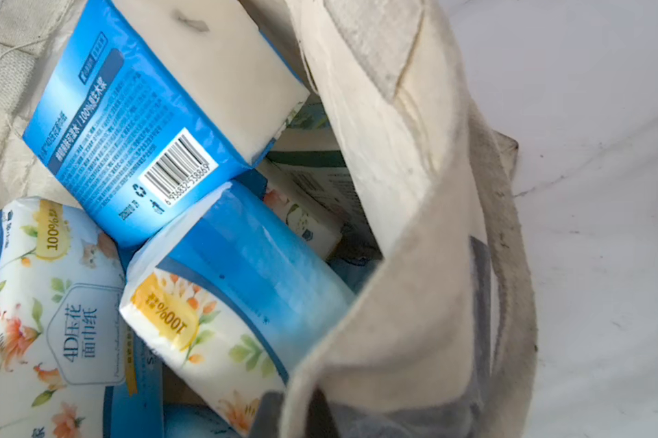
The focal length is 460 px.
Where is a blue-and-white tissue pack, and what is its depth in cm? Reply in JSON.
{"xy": [169, 99], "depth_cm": 17.8}
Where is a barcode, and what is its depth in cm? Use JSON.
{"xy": [183, 165], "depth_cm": 18.6}
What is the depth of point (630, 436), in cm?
25.3
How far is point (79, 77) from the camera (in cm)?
19.7
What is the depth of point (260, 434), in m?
0.078
